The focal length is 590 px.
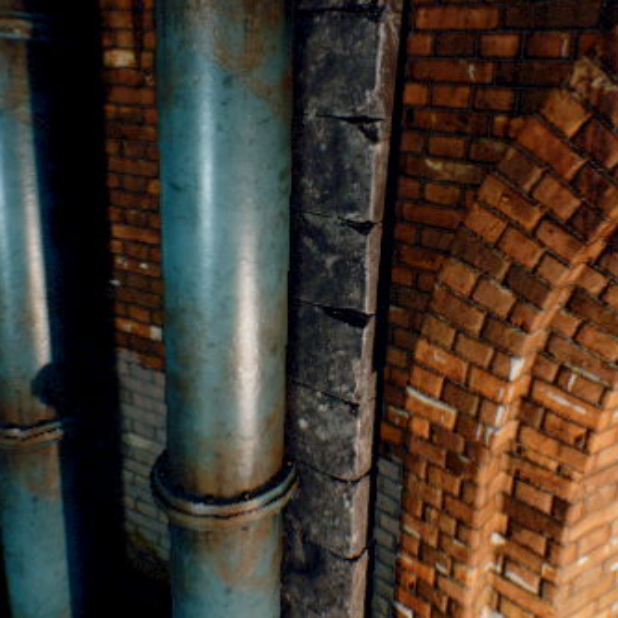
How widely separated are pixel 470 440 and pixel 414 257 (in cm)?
73

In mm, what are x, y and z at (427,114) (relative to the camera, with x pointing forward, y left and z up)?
(2160, -457, 747)

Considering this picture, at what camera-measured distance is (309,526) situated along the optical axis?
2923 mm

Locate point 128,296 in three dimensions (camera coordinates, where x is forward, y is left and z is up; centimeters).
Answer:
(347, 100, 9)

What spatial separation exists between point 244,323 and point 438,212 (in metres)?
0.88

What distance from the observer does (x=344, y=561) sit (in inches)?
112

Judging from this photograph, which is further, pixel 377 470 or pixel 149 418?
pixel 149 418

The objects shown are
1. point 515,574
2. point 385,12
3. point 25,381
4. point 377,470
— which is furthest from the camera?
point 25,381

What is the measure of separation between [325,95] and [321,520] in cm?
189

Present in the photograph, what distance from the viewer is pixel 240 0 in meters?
1.93

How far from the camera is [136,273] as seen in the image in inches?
133

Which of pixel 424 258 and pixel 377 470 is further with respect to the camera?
pixel 377 470

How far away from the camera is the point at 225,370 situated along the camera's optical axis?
2.42 meters

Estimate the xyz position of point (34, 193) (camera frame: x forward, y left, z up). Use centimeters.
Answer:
(290, 129, 56)

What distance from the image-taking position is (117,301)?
3528mm

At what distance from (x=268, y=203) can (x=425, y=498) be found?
136 cm

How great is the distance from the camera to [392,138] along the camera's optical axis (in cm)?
222

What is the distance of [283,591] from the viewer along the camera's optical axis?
3169 mm

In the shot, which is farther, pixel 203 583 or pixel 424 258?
pixel 203 583

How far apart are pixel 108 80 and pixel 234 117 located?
1366mm

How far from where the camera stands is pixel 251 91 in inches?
81.0

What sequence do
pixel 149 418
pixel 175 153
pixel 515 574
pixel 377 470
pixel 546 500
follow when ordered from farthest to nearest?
pixel 149 418
pixel 377 470
pixel 515 574
pixel 546 500
pixel 175 153

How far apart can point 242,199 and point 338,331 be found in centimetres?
69
